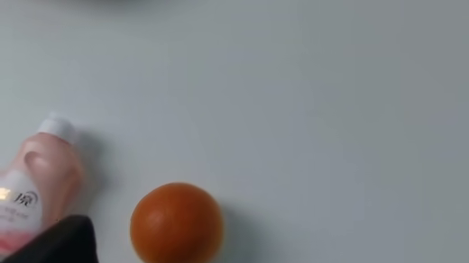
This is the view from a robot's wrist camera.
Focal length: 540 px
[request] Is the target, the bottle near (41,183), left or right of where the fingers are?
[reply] left
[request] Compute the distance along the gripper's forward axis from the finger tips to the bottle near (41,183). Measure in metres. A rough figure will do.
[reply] 0.25 m
